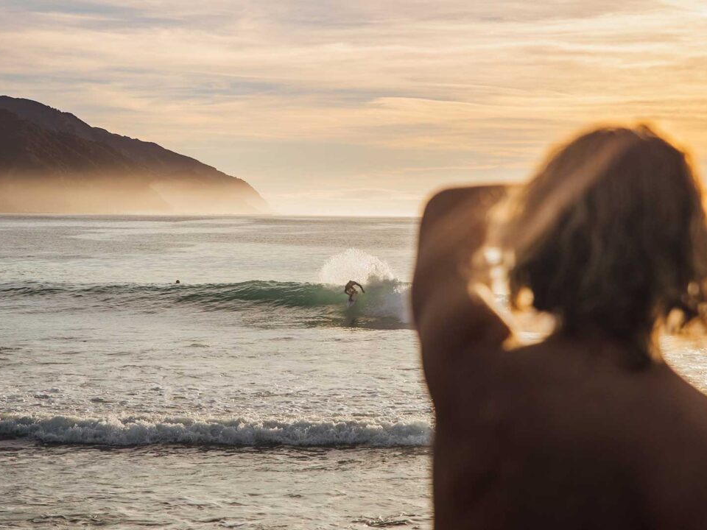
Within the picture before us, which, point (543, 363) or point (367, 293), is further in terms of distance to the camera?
point (367, 293)

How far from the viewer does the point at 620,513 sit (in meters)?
1.10

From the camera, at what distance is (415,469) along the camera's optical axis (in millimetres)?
7973

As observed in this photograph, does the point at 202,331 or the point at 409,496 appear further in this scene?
the point at 202,331

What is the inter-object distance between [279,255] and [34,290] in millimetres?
24182

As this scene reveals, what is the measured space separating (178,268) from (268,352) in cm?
2451

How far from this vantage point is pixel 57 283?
1173 inches

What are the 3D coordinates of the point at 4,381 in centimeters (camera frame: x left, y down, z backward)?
(464, 155, -1160)

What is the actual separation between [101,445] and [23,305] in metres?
16.1

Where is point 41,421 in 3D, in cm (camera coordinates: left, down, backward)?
(333, 167, -932)

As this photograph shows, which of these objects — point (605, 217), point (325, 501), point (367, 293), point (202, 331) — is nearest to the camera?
point (605, 217)

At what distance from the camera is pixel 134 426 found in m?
9.12

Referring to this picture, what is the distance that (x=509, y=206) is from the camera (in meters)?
1.20

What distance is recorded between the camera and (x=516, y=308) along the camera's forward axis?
4.04ft

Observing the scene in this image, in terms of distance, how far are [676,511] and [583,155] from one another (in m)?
0.47

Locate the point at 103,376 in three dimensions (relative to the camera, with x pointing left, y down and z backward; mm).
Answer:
(3449, 1540, -12015)

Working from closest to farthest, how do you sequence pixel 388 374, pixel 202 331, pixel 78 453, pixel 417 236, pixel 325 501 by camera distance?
pixel 417 236 < pixel 325 501 < pixel 78 453 < pixel 388 374 < pixel 202 331

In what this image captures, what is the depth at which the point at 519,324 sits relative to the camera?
1304mm

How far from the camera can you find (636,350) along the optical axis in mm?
1120

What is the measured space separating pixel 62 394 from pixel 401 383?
14.3 ft

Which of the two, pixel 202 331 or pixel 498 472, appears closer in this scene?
pixel 498 472

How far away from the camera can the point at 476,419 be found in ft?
3.92

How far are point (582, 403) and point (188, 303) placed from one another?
81.5ft
